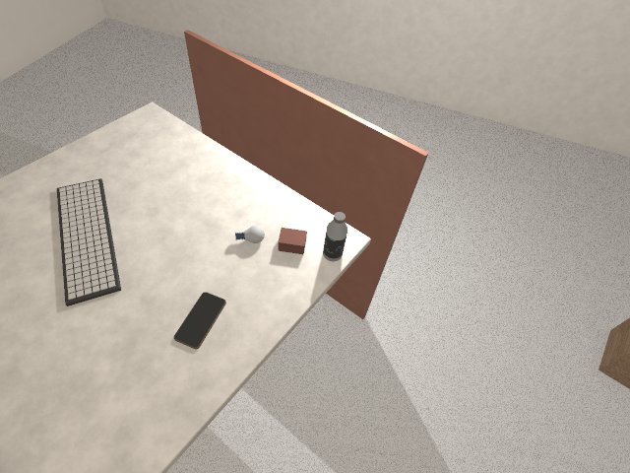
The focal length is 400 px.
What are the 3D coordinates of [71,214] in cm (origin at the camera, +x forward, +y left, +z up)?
(116.4, 71.7, 6.5)

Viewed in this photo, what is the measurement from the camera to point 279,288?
1084mm

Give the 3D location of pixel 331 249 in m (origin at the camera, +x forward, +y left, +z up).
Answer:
(1.110, -0.046, -0.037)

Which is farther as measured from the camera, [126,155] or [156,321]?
[126,155]

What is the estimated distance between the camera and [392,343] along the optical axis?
1.953 meters

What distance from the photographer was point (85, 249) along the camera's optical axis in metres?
1.093

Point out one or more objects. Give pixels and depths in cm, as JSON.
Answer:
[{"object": "bulb", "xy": [251, 235], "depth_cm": 113.4}, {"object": "keyboard", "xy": [86, 242], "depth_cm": 111.1}, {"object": "phone", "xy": [200, 320], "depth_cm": 100.0}, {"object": "block", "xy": [291, 240], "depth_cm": 113.5}]

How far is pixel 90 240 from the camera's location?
111.2 cm

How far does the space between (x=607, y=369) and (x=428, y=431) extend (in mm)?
959

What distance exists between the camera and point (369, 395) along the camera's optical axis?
70.49 inches

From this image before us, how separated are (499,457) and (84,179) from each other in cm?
193.2

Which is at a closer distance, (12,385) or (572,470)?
(12,385)

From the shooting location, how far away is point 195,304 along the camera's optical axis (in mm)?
1028

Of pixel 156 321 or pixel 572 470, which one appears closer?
pixel 156 321

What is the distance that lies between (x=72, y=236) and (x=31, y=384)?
1.332 feet

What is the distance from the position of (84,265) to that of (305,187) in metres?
0.864

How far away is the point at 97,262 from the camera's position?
1.071 m

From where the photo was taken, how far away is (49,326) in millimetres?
970
